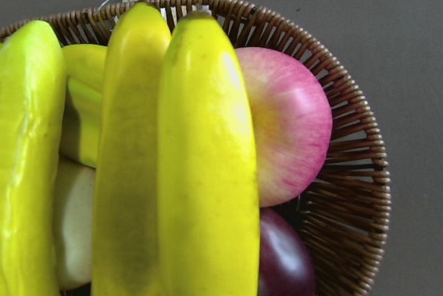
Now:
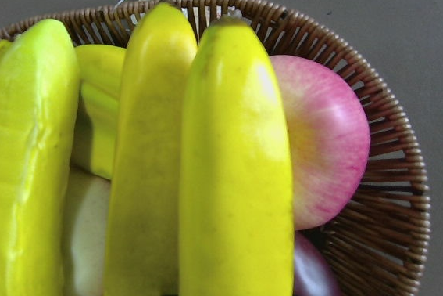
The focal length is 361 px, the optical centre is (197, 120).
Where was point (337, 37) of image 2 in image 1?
[301, 30]
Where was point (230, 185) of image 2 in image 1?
[199, 158]
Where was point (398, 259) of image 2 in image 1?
[364, 231]
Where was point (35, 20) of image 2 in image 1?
[24, 23]
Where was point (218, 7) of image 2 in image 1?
[193, 6]
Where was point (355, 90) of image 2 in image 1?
[321, 78]
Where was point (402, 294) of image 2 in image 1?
[368, 262]
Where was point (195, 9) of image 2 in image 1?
[173, 8]
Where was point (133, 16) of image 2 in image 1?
[116, 17]
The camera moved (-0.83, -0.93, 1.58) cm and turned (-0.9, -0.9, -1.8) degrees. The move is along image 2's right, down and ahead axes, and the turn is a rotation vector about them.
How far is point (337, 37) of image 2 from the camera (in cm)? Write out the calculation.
In image 1: (301, 30)
Lens distortion: small
Without the rotation = (301, 30) rotated by (0.9, 0.9, 1.8) degrees = (310, 27)
Shift in x = 310 - 337 = -27 px
Pixels from centre = 310 - 197 = 113 px
Depth = (focal length * move right - pixels from centre * move ahead) / shift = (361 * (-0.83) - 113 * 1.58) / (-27) = (-299.63 - 178.54) / (-27) = -478.17 / (-27) = 17.7 cm
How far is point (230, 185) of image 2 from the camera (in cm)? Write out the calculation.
In image 1: (199, 158)
Lens distortion: small
Without the rotation = (199, 158) rotated by (0.9, 0.9, 1.8) degrees = (204, 152)
Shift in y = 152 - 185 = -33 px
Pixels from centre = 152 - 120 = 32 px
Depth = (focal length * move down - pixels from centre * move ahead) / shift = (361 * (-0.93) - 32 * 1.58) / (-33) = (-335.73 - 50.56) / (-33) = -386.29 / (-33) = 11.7 cm
